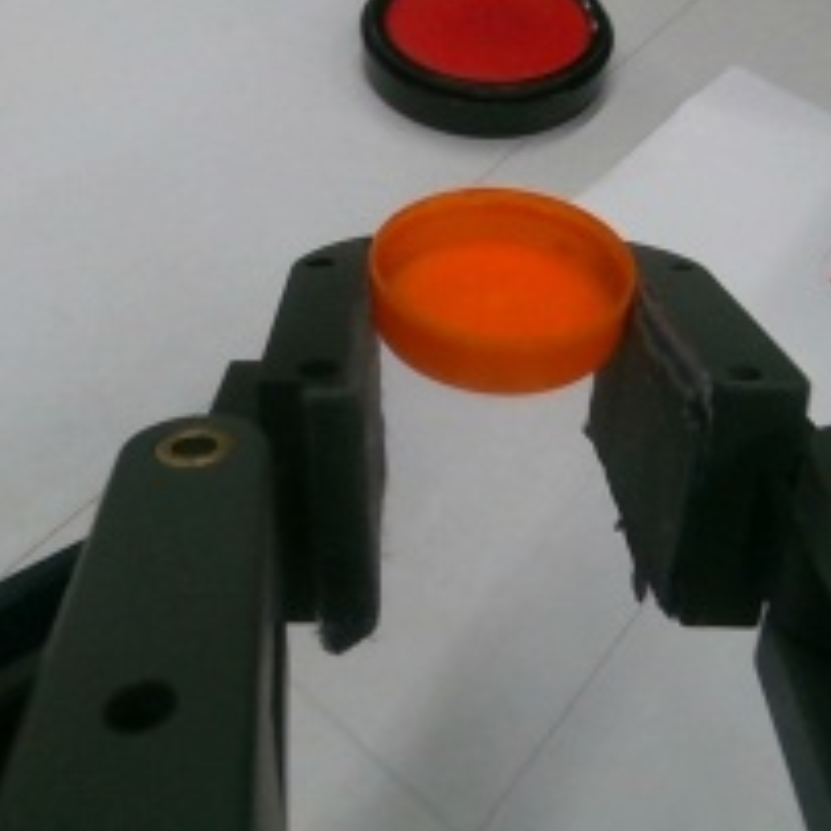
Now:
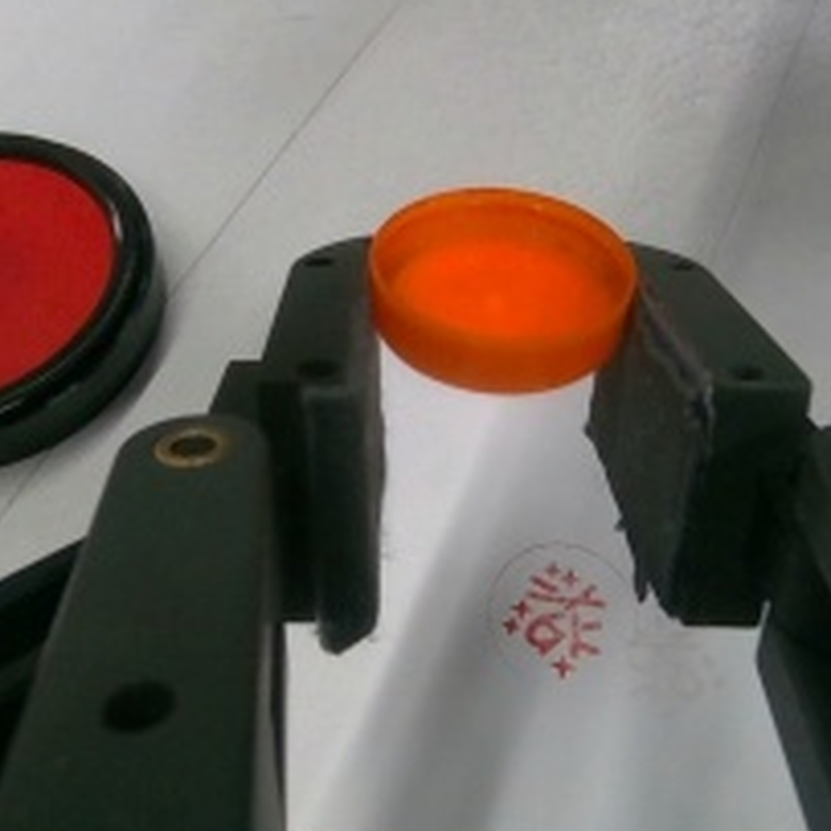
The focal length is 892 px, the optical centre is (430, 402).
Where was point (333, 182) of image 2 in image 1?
[719, 33]
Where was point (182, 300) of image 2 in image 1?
[612, 82]
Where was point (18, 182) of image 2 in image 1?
out of view
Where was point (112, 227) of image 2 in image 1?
[588, 16]
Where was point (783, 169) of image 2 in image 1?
out of view
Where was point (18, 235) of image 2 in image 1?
[526, 10]
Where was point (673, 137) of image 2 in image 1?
out of view
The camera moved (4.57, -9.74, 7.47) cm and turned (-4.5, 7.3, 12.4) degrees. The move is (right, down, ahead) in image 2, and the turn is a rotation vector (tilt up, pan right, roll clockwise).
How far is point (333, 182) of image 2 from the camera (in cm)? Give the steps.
Match in image 1: (719, 33)
Lens distortion: small
Corrected for the turn = (719, 33) rotated by (4.5, -7.3, -12.4) degrees = (514, -83)
Shift in y = -83 − 182 = -265 px
Pixels from centre = -83 − 402 = -485 px
Depth = (focal length × move down − pixels from centre × move ahead) / shift = (892 × (-9.74) − (-485) × 7.47) / (-265) = (-8688.08 − (-3622.95)) / (-265) = -5065.13 / (-265) = 19.1 cm
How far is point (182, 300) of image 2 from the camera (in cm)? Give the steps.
Match in image 1: (612, 82)
Lens distortion: small
Corrected for the turn = (612, 82) rotated by (4.5, -7.3, -12.4) degrees = (419, -15)
Shift in y = -15 − 300 = -315 px
Pixels from centre = -15 − 402 = -417 px
Depth = (focal length × move down − pixels from centre × move ahead) / shift = (892 × (-9.74) − (-417) × 7.47) / (-315) = (-8688.08 − (-3114.99)) / (-315) = -5573.09 / (-315) = 17.7 cm
